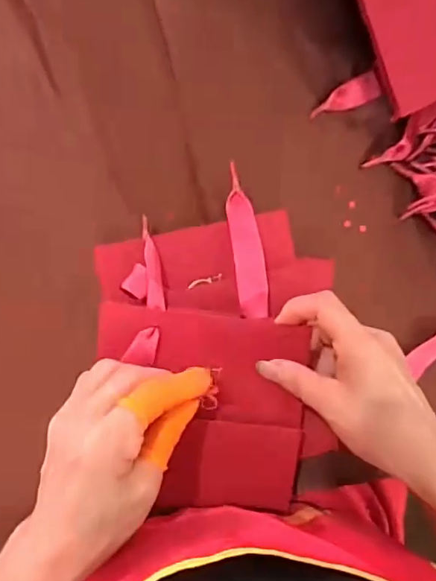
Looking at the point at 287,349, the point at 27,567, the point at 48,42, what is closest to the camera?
the point at 27,567

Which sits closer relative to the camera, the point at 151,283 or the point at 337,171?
the point at 151,283

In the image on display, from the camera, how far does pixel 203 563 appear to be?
0.744ft

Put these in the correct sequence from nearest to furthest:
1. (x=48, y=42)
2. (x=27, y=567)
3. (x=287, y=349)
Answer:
(x=27, y=567) → (x=287, y=349) → (x=48, y=42)

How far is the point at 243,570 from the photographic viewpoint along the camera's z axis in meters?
0.220

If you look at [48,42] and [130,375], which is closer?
[130,375]

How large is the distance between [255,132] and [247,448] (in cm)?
24.1

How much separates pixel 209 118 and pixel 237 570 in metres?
0.315

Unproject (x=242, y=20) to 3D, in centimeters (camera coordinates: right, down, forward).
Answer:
(2.0, -21.0, 39.6)

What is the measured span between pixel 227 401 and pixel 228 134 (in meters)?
0.209

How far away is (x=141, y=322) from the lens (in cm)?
33.0

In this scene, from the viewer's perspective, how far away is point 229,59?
397 mm

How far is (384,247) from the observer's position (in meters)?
0.394

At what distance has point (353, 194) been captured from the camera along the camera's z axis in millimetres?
397

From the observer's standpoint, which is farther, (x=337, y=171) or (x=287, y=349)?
(x=337, y=171)

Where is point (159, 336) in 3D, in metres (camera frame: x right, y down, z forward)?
(-0.038, 0.030, 0.331)

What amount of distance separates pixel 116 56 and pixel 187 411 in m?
0.271

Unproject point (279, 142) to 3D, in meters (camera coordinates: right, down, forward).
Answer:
(0.050, -0.117, 0.402)

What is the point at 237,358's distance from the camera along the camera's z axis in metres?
0.336

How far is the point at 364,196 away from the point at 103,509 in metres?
0.291

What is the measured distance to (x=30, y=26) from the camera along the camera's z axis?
371 mm

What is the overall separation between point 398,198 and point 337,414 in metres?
0.195

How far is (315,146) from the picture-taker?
399 millimetres
